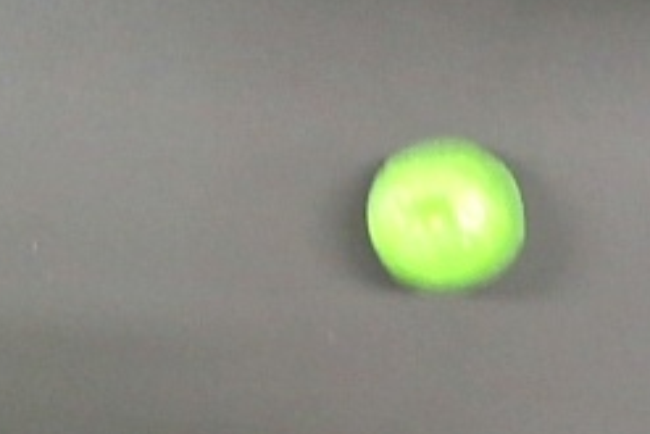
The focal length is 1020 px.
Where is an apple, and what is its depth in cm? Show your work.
Location: (443, 217)
Edges: (364, 215), (525, 215)
Size in pixels = 525 - 364 = 161 px
True size: about 7.6 cm
Distance = focal length * true size / size in pixels = 1020 * 7.6 / 161 = 48.1 cm
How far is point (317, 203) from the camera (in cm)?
53.3
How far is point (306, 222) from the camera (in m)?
0.534
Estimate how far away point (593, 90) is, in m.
0.524
